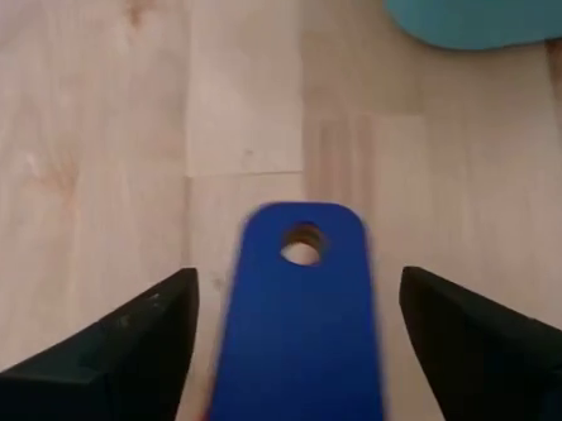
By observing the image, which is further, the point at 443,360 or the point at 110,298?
the point at 110,298

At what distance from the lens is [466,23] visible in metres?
0.149

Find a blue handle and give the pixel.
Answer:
[298, 304]

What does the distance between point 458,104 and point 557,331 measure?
0.355 ft

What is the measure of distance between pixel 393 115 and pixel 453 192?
37 millimetres

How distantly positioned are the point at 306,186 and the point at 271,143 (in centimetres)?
2.3

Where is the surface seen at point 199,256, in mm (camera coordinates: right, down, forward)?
(-31, 17, 155)

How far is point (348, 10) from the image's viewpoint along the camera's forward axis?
0.172 meters

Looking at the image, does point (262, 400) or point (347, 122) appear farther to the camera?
point (347, 122)

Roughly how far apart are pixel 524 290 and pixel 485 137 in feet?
0.185

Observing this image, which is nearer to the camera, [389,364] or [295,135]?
[389,364]

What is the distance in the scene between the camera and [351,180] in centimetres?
15.6

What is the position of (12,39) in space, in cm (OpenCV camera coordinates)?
(-12.5, -8.0, 18.6)

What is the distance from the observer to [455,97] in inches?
6.27

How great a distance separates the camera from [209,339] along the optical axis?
0.484ft

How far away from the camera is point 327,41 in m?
0.170

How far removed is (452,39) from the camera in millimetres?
156

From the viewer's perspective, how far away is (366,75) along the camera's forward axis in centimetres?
16.5
